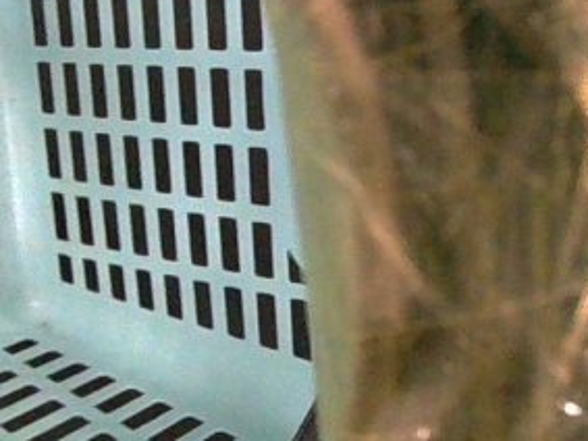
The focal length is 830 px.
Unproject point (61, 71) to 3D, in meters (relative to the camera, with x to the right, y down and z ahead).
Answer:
(-0.092, -0.059, 0.330)

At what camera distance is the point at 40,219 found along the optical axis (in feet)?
1.154

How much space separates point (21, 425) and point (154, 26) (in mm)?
149

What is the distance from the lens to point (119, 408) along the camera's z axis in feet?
1.016

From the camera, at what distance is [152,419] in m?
0.305

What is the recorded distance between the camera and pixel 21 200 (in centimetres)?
35.2

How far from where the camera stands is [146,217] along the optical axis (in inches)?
12.61

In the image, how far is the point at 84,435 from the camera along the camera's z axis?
0.296 metres

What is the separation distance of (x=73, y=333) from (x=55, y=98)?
97mm

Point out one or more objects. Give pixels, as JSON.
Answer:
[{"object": "blurred bar", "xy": [478, 194]}]

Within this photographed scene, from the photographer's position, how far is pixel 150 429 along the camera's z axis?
30.0 centimetres

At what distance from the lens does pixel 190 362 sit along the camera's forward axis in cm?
31.8

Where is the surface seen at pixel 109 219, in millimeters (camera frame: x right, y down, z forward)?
(-73, -1, 333)
